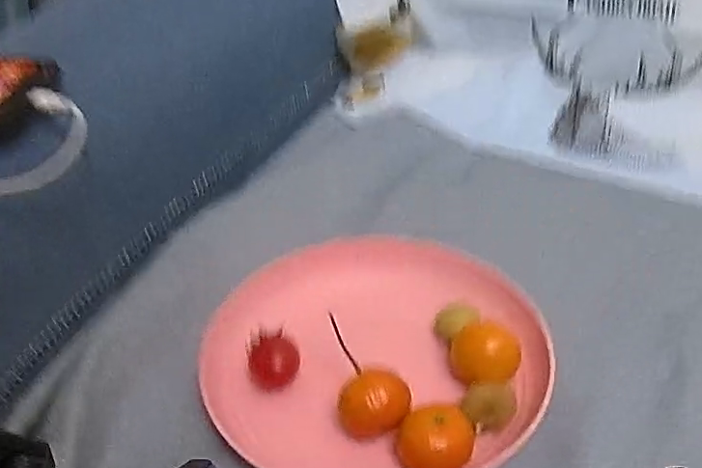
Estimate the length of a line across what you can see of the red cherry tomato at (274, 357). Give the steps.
True size ≈ 3.3 cm
Opposite edges: (274, 331), (274, 390)
Size in pixels = 390 - 331 = 59 px
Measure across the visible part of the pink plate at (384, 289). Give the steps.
True size ≈ 19.8 cm
Opposite edges: (199, 370), (553, 370)
Size in pixels = 553 - 199 = 354 px
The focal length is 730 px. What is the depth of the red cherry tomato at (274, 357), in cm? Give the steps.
Distance from the camera = focal length × true size / size in pixels = 730 × 3.3 / 59 = 40.8 cm
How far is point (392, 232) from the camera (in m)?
0.522
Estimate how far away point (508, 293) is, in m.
0.445
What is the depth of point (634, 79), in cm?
66.2
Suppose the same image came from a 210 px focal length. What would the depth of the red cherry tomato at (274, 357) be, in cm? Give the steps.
Distance from the camera = focal length × true size / size in pixels = 210 × 3.3 / 59 = 11.7 cm
